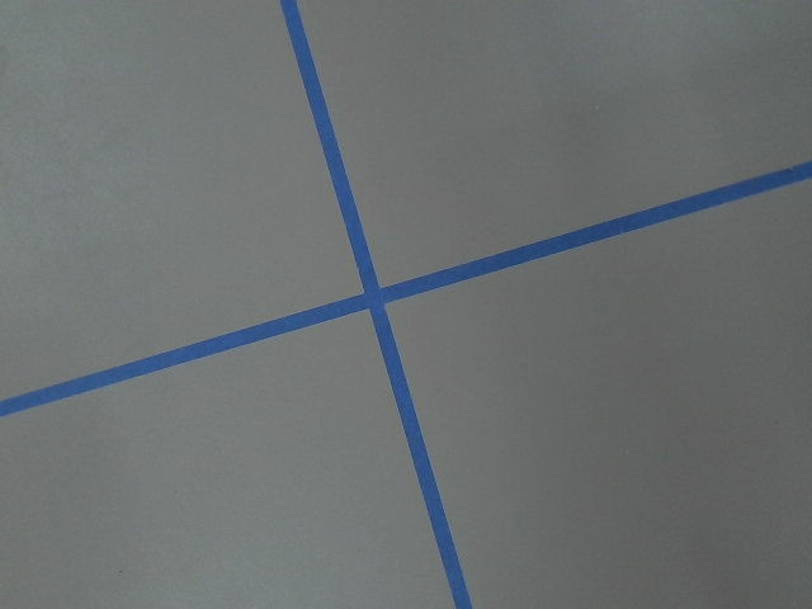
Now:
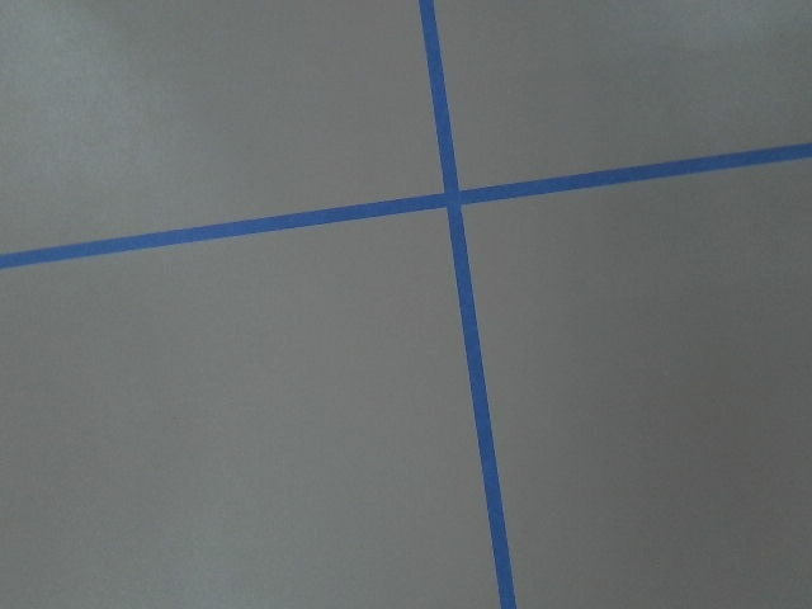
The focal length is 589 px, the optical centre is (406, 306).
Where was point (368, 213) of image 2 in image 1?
[287, 327]
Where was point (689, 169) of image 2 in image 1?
[622, 228]
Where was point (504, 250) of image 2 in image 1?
[436, 345]
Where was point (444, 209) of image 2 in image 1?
[367, 311]
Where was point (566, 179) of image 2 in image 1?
[491, 259]
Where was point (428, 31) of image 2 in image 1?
[319, 119]
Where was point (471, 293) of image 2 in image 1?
[408, 396]
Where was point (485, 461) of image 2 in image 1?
[449, 570]
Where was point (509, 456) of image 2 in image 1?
[474, 561]
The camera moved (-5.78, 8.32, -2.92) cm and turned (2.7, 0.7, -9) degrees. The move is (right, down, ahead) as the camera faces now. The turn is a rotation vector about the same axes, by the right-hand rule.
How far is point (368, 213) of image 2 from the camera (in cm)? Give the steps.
Match in image 1: (287, 327)
Lens distortion: small
Corrected for the turn = (287, 327) rotated by (-2.7, -0.7, 9) degrees = (275, 335)
Shift in y = 335 − 213 = 122 px
Pixels from centre = 335 − 306 = 29 px
Depth = (focal length × move down − pixels from centre × move ahead) ÷ shift = (589 × 8.32 − 29 × (-2.92)) ÷ 122 = (4900.48 − (-84.68)) ÷ 122 = 4985.16 ÷ 122 = 40.9 cm
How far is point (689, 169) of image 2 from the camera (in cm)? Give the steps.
Match in image 1: (622, 228)
Lens distortion: small
Corrected for the turn = (622, 228) rotated by (-2.7, -0.7, 9) degrees = (620, 290)
Shift in y = 290 − 169 = 121 px
Pixels from centre = 290 − 306 = -16 px
Depth = (focal length × move down − pixels from centre × move ahead) ÷ shift = (589 × 8.32 − (-16) × (-2.92)) ÷ 121 = (4900.48 − 46.72) ÷ 121 = 4853.76 ÷ 121 = 40.1 cm
